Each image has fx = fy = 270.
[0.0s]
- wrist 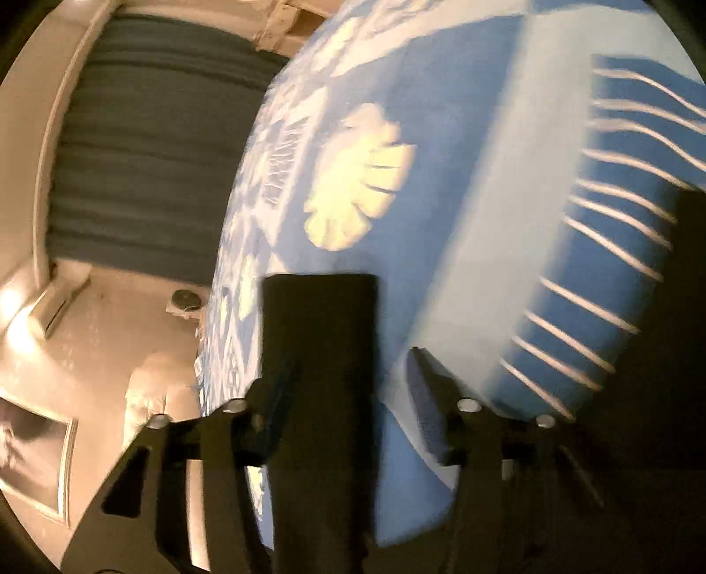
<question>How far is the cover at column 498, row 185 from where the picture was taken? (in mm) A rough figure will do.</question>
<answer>It's 67 millimeters away.</answer>
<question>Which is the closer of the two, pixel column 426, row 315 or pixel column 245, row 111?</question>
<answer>The nearer one is pixel column 426, row 315.</answer>
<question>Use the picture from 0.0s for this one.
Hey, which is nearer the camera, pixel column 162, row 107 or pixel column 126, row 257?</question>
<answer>The nearer one is pixel column 162, row 107.</answer>
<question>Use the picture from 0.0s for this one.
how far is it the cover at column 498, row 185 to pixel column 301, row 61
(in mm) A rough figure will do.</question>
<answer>That's roughly 563 millimeters.</answer>
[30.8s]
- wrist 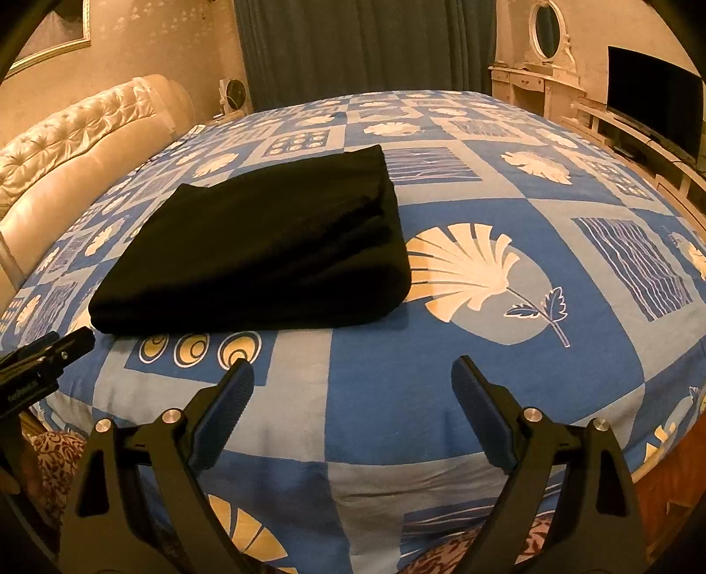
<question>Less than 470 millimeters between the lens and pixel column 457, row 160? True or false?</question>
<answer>true</answer>
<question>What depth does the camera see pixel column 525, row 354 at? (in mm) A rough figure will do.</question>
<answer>It's about 144 millimeters away.</answer>
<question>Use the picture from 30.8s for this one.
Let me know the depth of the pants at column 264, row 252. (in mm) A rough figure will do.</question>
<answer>Somewhere near 168 millimeters.</answer>
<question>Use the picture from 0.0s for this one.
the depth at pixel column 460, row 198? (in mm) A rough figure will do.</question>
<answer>I'd say 80 millimeters.</answer>
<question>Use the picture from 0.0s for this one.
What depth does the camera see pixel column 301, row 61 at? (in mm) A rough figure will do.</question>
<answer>The depth is 400 millimeters.</answer>
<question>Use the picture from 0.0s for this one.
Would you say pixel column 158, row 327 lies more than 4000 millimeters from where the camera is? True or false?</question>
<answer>false</answer>
